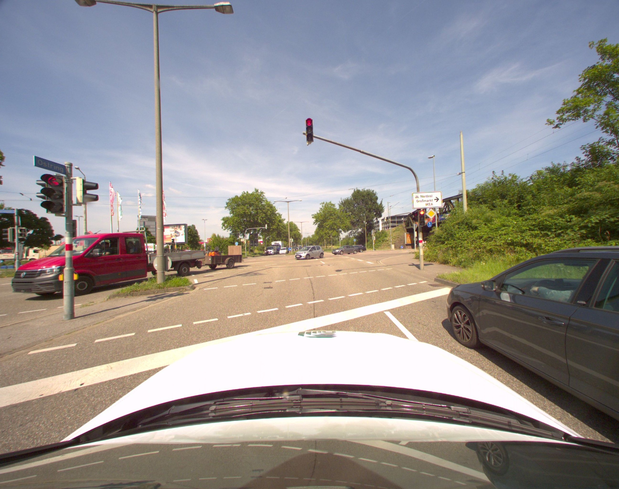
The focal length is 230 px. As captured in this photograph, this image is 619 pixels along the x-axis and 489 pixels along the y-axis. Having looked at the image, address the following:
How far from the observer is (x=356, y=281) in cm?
938

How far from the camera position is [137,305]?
20.3ft

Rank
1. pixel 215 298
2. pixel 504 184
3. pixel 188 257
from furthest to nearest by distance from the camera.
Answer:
pixel 504 184 → pixel 188 257 → pixel 215 298

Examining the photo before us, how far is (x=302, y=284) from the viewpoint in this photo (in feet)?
28.8

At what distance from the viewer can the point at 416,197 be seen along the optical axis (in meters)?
12.2

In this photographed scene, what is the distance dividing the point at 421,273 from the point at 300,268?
7.14 meters

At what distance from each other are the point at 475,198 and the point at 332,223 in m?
35.0

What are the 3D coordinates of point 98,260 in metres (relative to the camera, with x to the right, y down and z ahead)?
(-8.11, 0.64, 8.70)

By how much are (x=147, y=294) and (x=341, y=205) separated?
54899mm

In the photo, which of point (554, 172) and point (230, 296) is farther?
point (554, 172)

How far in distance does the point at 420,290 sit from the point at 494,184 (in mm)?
18538

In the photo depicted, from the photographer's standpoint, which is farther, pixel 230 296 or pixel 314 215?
pixel 314 215

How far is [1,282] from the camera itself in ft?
44.5

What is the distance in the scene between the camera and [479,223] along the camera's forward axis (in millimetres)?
15324

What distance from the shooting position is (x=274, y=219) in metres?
50.6

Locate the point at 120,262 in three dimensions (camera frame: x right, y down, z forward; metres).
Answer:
(-7.91, 0.79, 9.44)

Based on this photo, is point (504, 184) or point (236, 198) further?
point (236, 198)

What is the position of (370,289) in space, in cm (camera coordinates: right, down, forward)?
(187, 151, 768)

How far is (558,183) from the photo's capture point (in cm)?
1479

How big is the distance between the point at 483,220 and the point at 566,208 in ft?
16.7

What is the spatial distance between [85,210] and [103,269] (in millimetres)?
26641

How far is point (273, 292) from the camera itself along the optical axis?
7507 millimetres

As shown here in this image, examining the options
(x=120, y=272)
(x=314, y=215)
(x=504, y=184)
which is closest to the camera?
(x=120, y=272)
